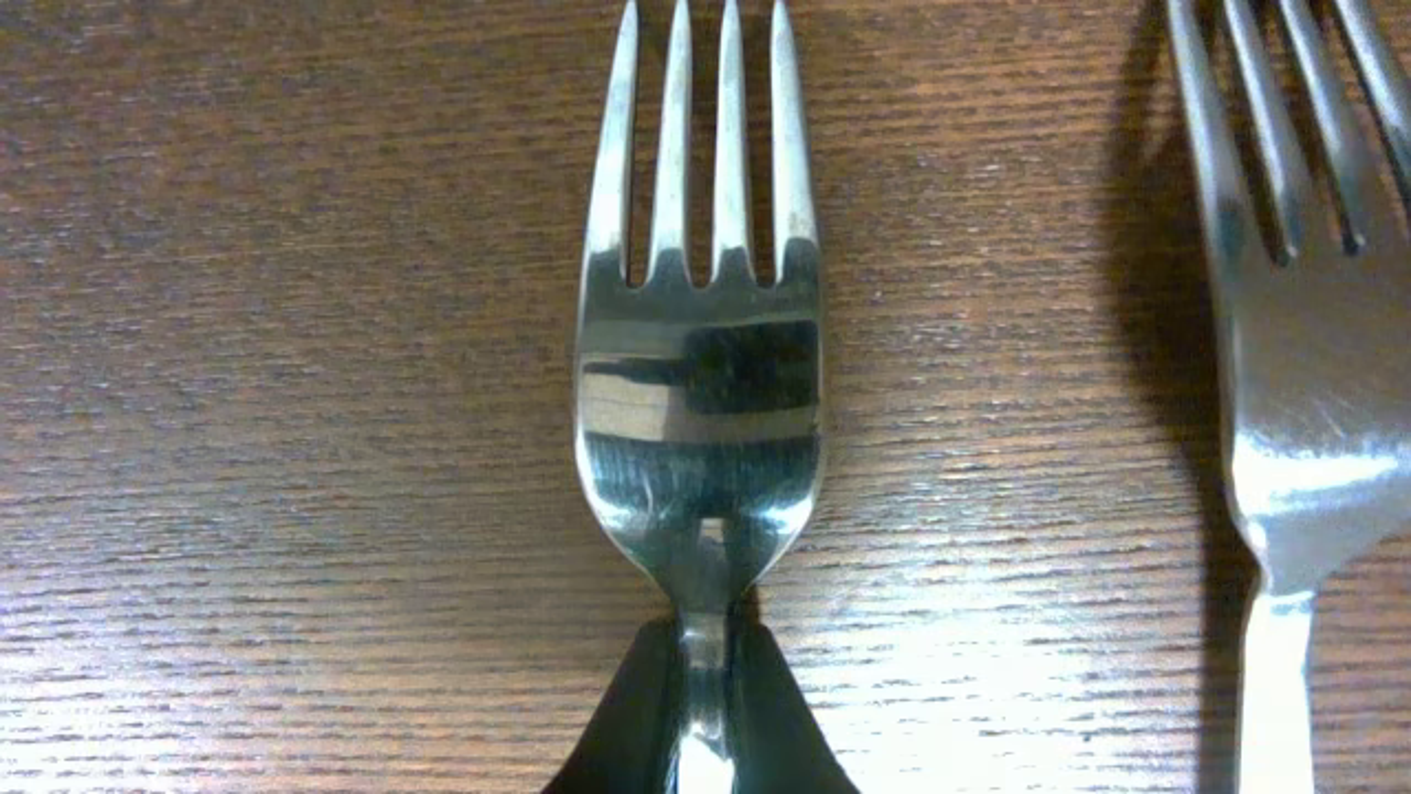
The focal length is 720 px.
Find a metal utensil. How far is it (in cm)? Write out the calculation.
Pixel: (697, 371)
Endpoints: (576, 395), (821, 395)
Size in pixels = 821 - 576 = 245 px
Physical size ≈ 2.8 cm
Depth = focal length * physical size / size in pixels = 720 * 2.8 / 245 = 8.2 cm
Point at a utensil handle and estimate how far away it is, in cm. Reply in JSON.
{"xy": [1275, 715], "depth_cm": 9.7}
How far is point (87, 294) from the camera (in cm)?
9.2
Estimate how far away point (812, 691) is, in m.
0.099
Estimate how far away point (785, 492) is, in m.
0.081
